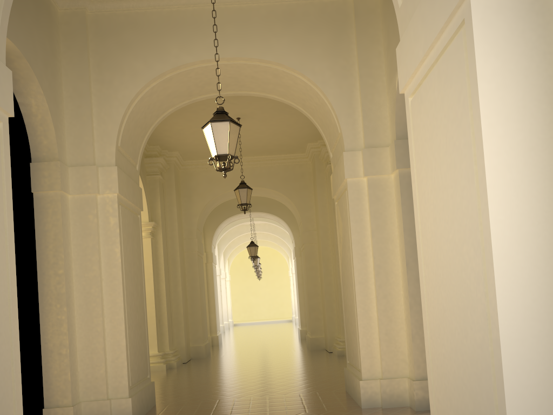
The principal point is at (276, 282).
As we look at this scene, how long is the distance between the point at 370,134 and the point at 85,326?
529 centimetres

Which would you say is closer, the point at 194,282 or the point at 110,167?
the point at 110,167

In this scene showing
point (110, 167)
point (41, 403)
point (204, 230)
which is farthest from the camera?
point (204, 230)

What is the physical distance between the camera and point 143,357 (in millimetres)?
8223

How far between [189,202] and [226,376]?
22.7 ft

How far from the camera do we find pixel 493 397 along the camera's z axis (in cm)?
300

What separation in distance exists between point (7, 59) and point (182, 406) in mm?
5820

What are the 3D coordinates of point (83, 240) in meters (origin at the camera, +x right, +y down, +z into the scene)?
(-2.94, -0.64, 7.22)

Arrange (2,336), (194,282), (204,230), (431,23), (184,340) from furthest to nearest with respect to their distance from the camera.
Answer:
(204,230) > (194,282) > (184,340) > (2,336) > (431,23)

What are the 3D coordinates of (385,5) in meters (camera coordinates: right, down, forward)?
(1.65, -4.19, 7.15)

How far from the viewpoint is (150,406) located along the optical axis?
831 cm

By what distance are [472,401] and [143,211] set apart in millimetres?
11881

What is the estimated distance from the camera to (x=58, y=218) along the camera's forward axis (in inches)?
273

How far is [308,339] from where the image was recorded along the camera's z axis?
16.4 m

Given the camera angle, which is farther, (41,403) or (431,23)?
(41,403)

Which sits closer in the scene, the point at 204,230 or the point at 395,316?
the point at 395,316

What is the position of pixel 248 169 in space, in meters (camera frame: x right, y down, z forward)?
(-0.96, -3.84, 15.99)

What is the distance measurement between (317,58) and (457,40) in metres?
4.79

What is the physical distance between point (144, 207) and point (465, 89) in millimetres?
11666

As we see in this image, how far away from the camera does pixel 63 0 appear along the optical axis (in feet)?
23.8

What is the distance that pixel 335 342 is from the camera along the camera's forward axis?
14.8 metres

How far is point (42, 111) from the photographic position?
676cm

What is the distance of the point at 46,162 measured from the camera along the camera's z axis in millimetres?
6902
